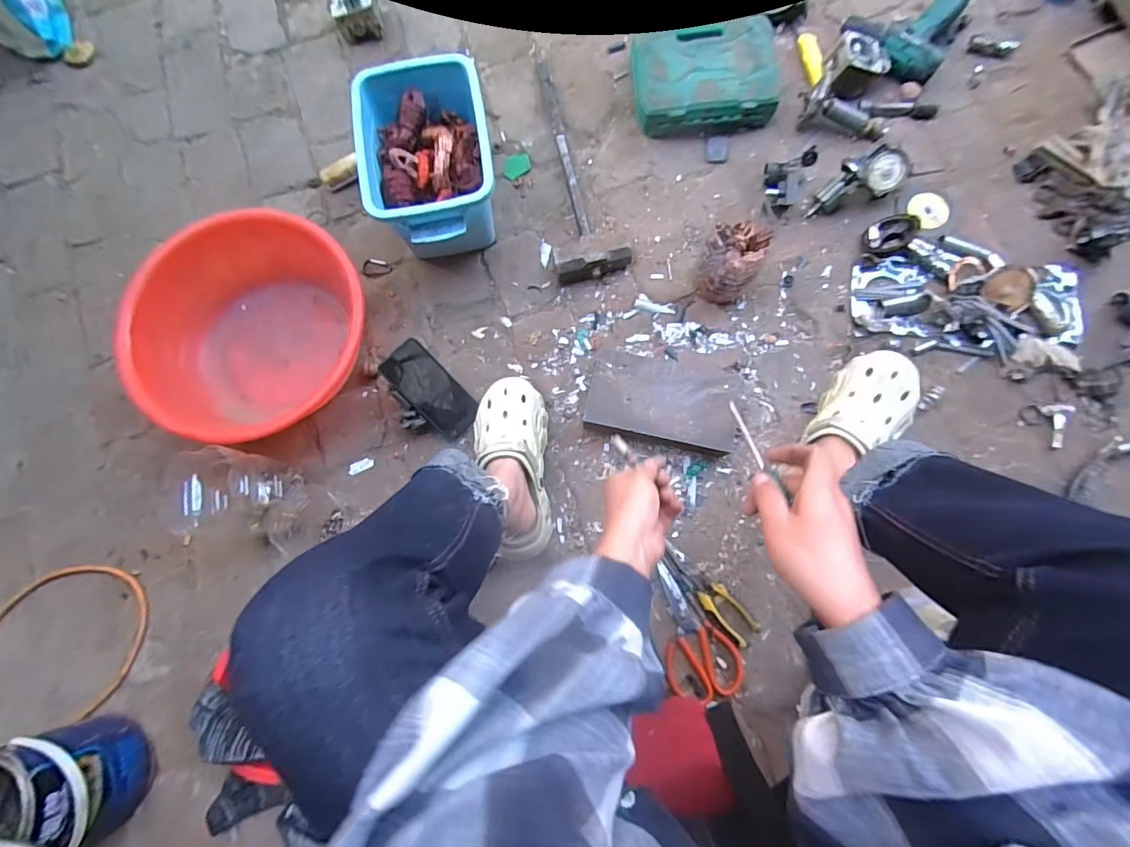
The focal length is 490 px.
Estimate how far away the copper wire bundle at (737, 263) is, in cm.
75.4
